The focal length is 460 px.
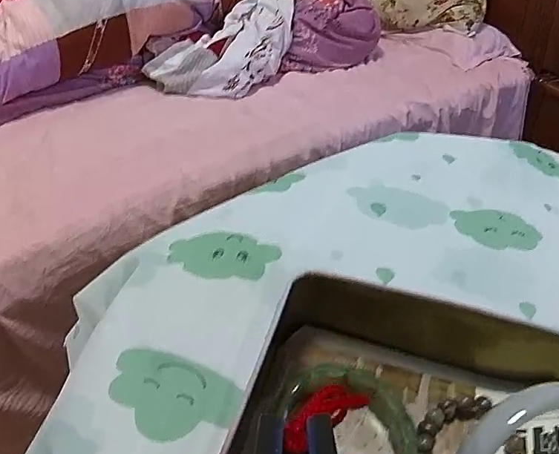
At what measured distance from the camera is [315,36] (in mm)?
1025

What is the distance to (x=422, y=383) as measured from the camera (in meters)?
0.200

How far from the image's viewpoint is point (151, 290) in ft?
0.794

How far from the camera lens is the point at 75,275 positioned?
55.0cm

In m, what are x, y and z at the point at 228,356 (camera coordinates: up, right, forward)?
(-0.060, -0.024, 0.208)

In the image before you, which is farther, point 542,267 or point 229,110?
point 229,110

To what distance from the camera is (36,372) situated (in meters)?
0.547

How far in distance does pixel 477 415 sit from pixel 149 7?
96.3 centimetres

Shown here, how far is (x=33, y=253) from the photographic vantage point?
52.8 centimetres

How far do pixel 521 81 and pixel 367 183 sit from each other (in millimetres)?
1167

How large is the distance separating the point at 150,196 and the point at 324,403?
50.1cm

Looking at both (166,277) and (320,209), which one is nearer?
(166,277)

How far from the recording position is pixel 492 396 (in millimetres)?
194

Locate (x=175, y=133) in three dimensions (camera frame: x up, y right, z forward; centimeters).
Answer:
(16.4, -17.6, 76.2)

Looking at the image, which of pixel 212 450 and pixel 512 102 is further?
pixel 512 102

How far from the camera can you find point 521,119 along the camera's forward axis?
1.268 metres

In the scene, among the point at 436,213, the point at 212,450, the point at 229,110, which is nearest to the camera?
the point at 212,450

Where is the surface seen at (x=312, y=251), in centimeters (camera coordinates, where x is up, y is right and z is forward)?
(-1.4, 2.0, 27.5)

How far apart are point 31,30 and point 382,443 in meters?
0.997

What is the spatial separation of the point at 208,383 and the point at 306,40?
978 mm

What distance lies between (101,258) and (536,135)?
1323 millimetres

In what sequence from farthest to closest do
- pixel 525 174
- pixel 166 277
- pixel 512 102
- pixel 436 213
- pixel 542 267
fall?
pixel 512 102, pixel 525 174, pixel 436 213, pixel 542 267, pixel 166 277

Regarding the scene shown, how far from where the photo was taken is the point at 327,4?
1.033 meters
